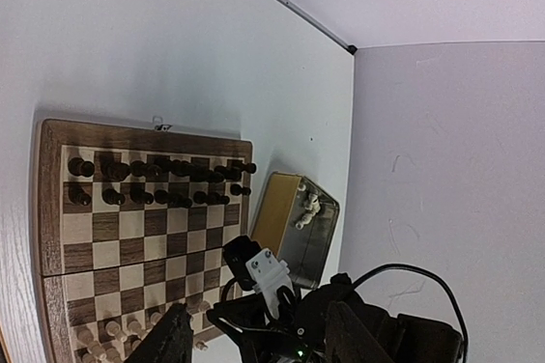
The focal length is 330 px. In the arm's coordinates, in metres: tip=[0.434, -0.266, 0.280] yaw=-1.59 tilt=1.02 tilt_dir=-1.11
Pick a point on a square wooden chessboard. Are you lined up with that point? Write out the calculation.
Square wooden chessboard: pixel (117, 262)
Going straight down, the gripper lands at: (24, 202)
Offset right in the picture ≈ 0.084 m
Offset up in the picture ≈ -0.069 m
Picture right, in the arm's axes = (cos(yaw), sin(yaw)) = (cos(-1.59), sin(-1.59)) = (-0.019, -1.000)
Picture up, in the arm's axes = (-sin(yaw), cos(yaw)) = (1.000, -0.019)
Move = offset right × picture right + offset up × picture up = 0.084 × (-0.019, -1.000) + (-0.069) × (1.000, -0.019) = (-0.071, -0.083) m
Target = tip + move = (0.434, -0.266) + (-0.071, -0.083) = (0.363, -0.349) m
Length of the move = √((-0.071)² + (-0.083)²) = 0.109 m
Lined up (within 0.02 m)? 0.109 ≥ 0.02, so no
